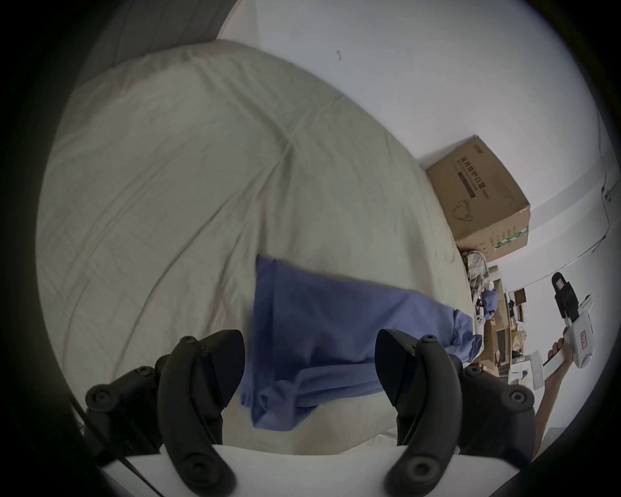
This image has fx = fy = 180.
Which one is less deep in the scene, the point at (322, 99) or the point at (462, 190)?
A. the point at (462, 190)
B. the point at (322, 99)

B

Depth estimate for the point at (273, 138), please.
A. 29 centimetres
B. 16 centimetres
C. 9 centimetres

A

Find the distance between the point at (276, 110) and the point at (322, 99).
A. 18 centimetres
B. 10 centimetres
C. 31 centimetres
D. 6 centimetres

C

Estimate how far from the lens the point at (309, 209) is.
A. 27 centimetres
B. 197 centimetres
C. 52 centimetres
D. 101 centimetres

A

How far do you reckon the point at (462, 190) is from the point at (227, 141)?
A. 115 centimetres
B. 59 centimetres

A

